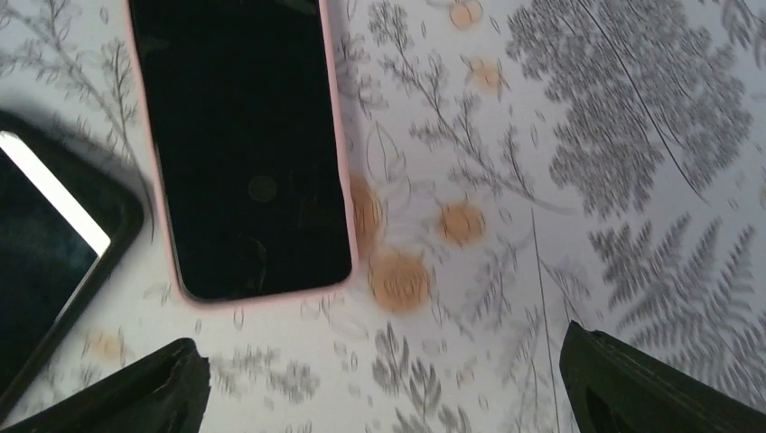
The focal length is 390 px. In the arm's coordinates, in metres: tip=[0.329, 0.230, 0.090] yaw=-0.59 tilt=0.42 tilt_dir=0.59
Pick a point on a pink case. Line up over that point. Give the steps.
Pink case: pixel (163, 220)
Where the gripper would land: (364, 286)
Gap right in the picture ~ -0.079 m
Gap up in the picture ~ 0.032 m
Picture right, in the arm's axes = (cos(yaw), sin(yaw)) = (cos(-0.59), sin(-0.59)) = (0.831, -0.556)
Picture up, in the arm's axes = (-sin(yaw), cos(yaw)) = (0.556, 0.831)
Move = gap right * picture right + gap up * picture up = -0.079 * (0.831, -0.556) + 0.032 * (0.556, 0.831) = (-0.048, 0.071) m
New position = tip + move = (0.329, 0.230) + (-0.048, 0.071) = (0.281, 0.301) m
Distance to move = sqrt((-0.048)**2 + 0.071**2) = 0.086 m
Already lined up (within 0.02 m)? 0.086 >= 0.02, so no
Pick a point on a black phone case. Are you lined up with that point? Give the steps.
Black phone case: pixel (49, 149)
Where the gripper would land: (364, 286)
Gap right in the picture ~ -0.121 m
Gap up in the picture ~ 0.060 m
Picture right, in the arm's axes = (cos(yaw), sin(yaw)) = (cos(-0.59), sin(-0.59)) = (0.831, -0.556)
Picture up, in the arm's axes = (-sin(yaw), cos(yaw)) = (0.556, 0.831)
Move = gap right * picture right + gap up * picture up = -0.121 * (0.831, -0.556) + 0.060 * (0.556, 0.831) = (-0.067, 0.117) m
New position = tip + move = (0.329, 0.230) + (-0.067, 0.117) = (0.262, 0.347) m
Distance to move = sqrt((-0.067)**2 + 0.117**2) = 0.135 m
Lined up (within 0.02 m)? 0.135 >= 0.02, so no
